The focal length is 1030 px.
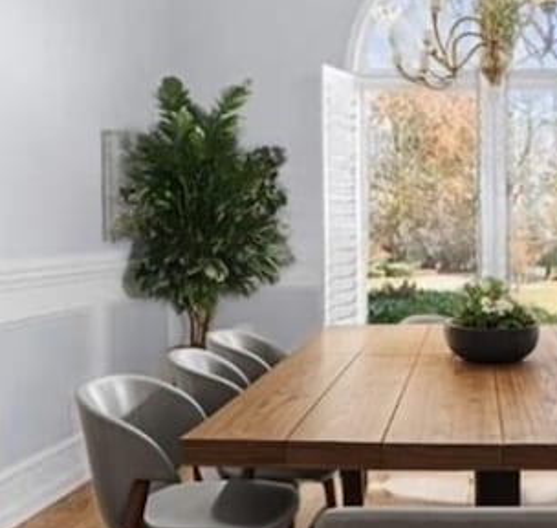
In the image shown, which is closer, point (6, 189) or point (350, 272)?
point (6, 189)

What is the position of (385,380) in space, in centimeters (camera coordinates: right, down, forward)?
(30, 33, 293)

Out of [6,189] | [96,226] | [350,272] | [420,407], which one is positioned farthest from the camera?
[350,272]

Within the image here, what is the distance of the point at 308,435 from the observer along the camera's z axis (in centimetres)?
221

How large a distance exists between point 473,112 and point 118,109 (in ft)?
7.37

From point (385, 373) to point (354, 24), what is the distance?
12.2 ft

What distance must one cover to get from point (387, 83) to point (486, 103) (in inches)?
25.1

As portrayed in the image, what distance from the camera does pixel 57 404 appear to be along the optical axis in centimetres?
486

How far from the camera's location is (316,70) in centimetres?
638

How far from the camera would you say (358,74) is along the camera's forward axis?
6.41 m

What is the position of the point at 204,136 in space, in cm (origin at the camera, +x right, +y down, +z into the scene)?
(-41, -70, 565)

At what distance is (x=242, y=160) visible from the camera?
19.6ft

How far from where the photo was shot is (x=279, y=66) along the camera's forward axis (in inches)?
251

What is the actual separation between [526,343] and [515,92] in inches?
139

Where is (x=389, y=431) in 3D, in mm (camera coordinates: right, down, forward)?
(239, 359, 2224)

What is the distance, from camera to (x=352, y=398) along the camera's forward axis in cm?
264

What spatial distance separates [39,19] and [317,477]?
7.98ft

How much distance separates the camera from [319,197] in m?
6.35

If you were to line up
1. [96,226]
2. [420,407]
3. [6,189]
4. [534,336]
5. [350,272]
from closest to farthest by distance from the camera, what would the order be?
[420,407], [534,336], [6,189], [96,226], [350,272]

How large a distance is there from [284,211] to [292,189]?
0.14 meters

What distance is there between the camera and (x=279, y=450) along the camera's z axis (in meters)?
2.15

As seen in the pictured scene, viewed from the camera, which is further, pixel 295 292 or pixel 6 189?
pixel 295 292

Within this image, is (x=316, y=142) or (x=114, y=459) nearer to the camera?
(x=114, y=459)
